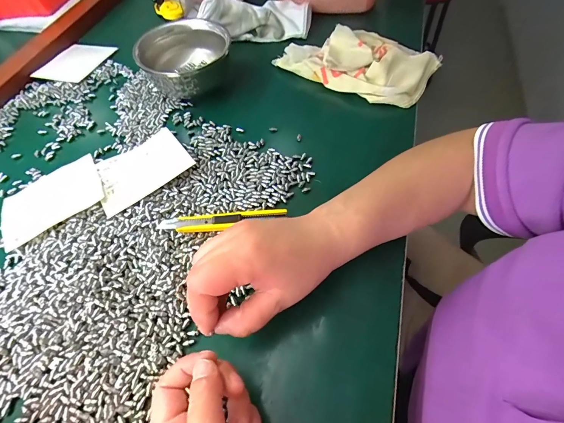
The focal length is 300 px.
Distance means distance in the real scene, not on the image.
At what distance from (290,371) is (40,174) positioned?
377 millimetres

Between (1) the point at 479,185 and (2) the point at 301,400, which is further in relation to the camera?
(1) the point at 479,185

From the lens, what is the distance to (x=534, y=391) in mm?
198

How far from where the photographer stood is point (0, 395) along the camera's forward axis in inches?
9.78

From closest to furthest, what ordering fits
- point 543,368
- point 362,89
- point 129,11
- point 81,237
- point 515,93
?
point 543,368
point 81,237
point 362,89
point 129,11
point 515,93

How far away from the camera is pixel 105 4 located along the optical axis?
59.7 cm

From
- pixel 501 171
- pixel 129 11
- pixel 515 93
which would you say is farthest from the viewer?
pixel 515 93

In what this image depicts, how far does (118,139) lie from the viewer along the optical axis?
0.401m

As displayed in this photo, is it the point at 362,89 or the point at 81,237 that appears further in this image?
the point at 362,89

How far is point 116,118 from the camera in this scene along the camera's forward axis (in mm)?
424

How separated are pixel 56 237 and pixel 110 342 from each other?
0.139 metres

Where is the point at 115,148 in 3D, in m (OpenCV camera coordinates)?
(-0.217, -0.082, 0.394)

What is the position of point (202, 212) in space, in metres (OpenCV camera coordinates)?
(-0.087, 0.001, 0.334)

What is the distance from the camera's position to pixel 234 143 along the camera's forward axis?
0.384 m

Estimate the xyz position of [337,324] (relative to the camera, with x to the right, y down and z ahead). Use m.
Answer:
(0.048, 0.098, 0.263)

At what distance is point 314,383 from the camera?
24.6 centimetres

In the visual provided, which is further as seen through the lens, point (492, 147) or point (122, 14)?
point (122, 14)

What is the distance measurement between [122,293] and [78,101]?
32.6cm

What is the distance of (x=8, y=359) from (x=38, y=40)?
1.810 feet

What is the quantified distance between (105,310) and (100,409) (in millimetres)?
76

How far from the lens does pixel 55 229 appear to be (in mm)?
329

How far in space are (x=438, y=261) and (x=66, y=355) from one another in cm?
51.3

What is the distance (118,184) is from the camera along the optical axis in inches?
13.88
